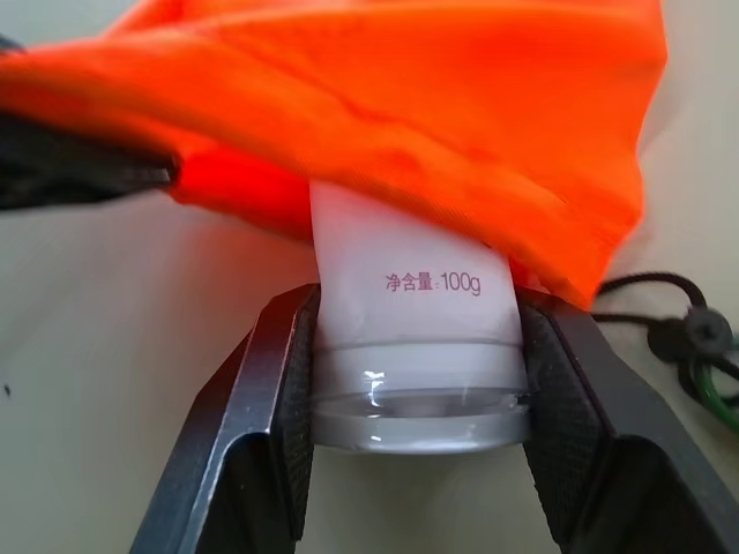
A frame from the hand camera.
The nearer to the camera, of the spot at (231, 185) and the spot at (275, 122), is the spot at (275, 122).
The range from the camera to the spot at (561, 359) is 6.7 centimetres.
The spot at (633, 194) has a depth from the camera of 9.8 centimetres.
The spot at (658, 298) sits 10.2 centimetres from the camera.
From the viewpoint of this photo, the spot at (329, 311) is 7.8 centimetres away.
Measured from the camera, the spot at (564, 353) is 6.8 centimetres away.
The straight-line distance between the spot at (564, 353) and the spot at (658, 298) is 5.0 centimetres.
